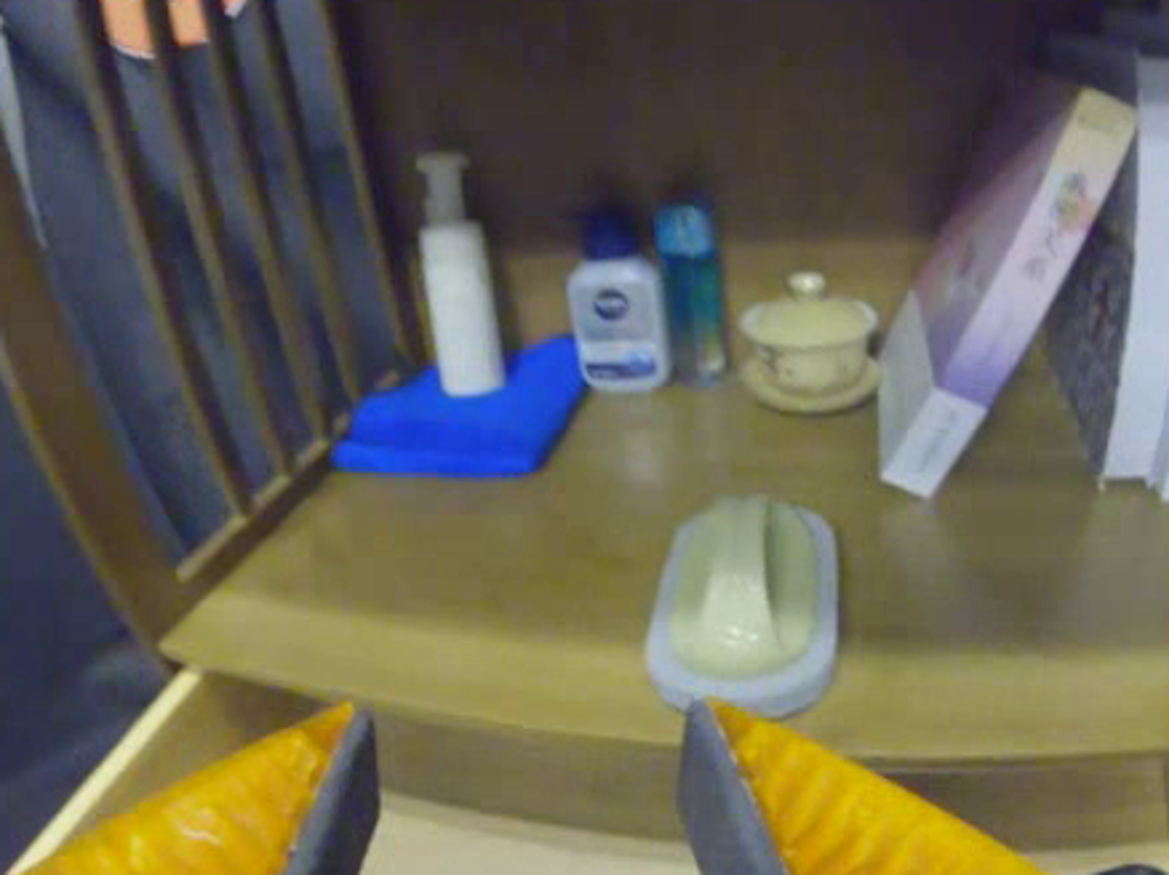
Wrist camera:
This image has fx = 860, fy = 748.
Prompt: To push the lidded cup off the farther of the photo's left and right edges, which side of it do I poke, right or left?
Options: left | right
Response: right

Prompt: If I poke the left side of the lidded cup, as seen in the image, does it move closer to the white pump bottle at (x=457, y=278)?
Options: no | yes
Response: no

